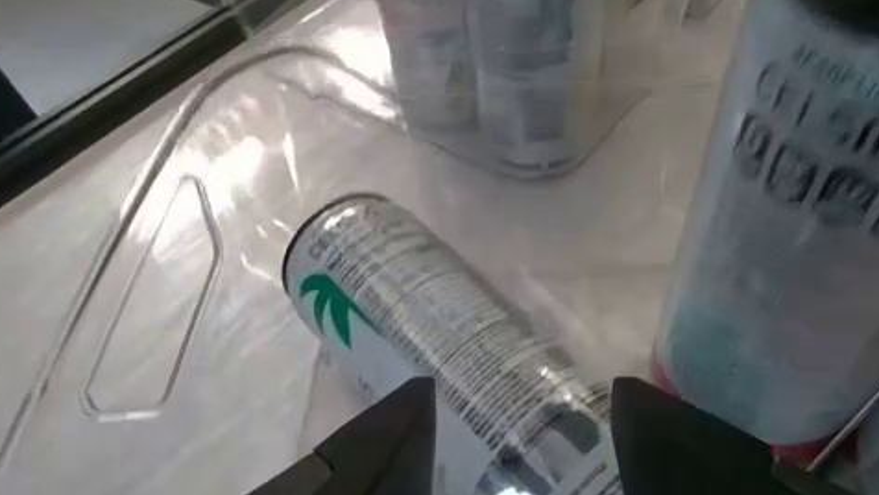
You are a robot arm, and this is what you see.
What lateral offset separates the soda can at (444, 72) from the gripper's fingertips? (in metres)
0.028 metres left

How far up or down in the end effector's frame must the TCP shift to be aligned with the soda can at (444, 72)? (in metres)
0.062 metres up

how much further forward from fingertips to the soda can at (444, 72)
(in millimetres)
roughly 215 millimetres

